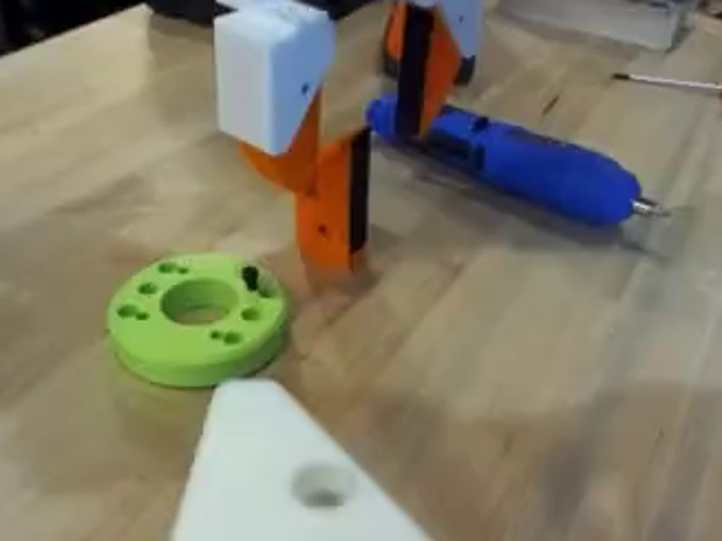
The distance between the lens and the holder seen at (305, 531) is 12.4 cm.
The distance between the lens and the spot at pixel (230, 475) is 13.4 cm.
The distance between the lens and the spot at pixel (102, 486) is 34.7 cm.
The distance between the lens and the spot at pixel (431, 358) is 41.8 cm.
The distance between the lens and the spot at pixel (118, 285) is 45.8 cm.
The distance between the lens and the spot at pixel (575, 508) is 34.3 cm.
